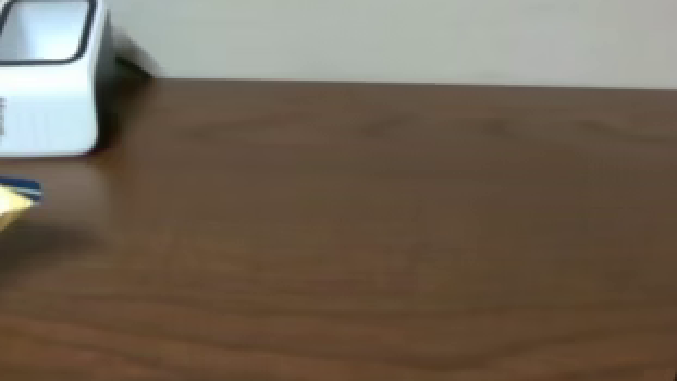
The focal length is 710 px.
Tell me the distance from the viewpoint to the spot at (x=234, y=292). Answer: About 37.1 cm.
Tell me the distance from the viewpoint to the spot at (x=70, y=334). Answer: About 34.3 cm.
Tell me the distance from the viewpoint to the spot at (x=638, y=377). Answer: About 32.7 cm.
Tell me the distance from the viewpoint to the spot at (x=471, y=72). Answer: About 61.0 cm.
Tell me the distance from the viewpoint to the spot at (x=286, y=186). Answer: About 46.4 cm.
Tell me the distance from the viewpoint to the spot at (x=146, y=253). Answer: About 40.0 cm.
